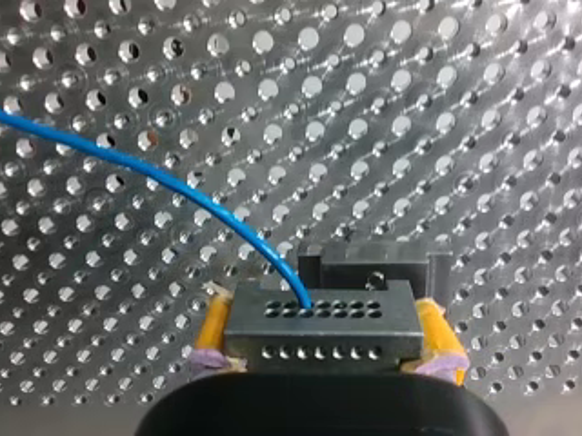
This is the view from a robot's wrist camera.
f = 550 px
Question: If I'm looking through this camera, how far away is the surface at 108,66?
Answer: Approximately 25.3cm.

Question: For the surface at 461,286 and the connector at 321,322, how much farther from the camera is the first?
Answer: Approximately 15.0cm.

Question: If I'm looking through this camera, how far away is the surface at 235,39?
Answer: Approximately 24.4cm.

